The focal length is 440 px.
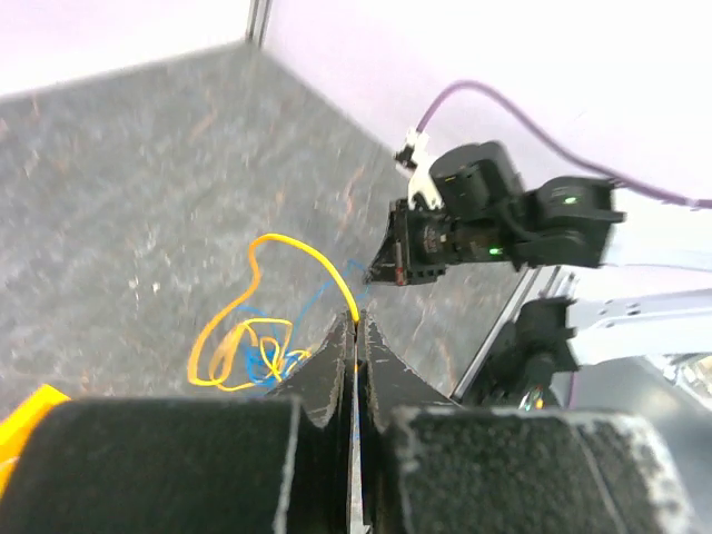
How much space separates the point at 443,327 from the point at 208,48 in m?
0.67

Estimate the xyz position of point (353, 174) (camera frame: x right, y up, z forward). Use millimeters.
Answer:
(-17, 161, 748)

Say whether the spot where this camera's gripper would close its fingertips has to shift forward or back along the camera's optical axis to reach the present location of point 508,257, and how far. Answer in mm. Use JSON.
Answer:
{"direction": "forward", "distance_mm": 271}

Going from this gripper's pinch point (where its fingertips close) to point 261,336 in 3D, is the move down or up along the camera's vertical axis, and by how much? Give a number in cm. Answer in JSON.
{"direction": "down", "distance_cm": 6.2}

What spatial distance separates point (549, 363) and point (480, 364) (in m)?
0.13

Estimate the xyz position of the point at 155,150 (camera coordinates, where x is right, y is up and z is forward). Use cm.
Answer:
(-29.7, 16.8, 61.9)

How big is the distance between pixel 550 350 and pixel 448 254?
0.17 meters

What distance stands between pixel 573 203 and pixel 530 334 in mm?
189

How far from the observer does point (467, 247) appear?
434 mm

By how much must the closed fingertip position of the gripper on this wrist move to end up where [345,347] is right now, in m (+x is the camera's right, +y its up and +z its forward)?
(-0.002, -0.001, -0.038)

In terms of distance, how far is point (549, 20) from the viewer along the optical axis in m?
0.62

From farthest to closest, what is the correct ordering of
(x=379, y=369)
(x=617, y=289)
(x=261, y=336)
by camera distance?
1. (x=617, y=289)
2. (x=261, y=336)
3. (x=379, y=369)

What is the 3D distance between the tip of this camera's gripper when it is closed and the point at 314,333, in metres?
0.40

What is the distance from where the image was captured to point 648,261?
383 millimetres

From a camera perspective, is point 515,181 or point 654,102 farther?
point 654,102

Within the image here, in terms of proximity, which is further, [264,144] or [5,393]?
[264,144]

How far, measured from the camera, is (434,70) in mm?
747

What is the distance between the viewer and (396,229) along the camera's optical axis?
494mm

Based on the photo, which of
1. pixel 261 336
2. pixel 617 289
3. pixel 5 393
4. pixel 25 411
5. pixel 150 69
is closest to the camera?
pixel 25 411

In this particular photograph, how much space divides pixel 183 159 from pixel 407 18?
437mm

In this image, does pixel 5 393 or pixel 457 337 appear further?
pixel 457 337

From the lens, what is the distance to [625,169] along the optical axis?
0.66 meters

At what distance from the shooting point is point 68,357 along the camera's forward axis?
42.7 centimetres

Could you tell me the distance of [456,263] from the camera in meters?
0.46

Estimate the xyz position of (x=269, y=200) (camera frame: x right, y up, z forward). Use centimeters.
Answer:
(-13.7, 9.9, 64.3)

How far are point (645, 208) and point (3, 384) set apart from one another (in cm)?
59.3

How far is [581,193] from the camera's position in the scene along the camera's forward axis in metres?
0.38
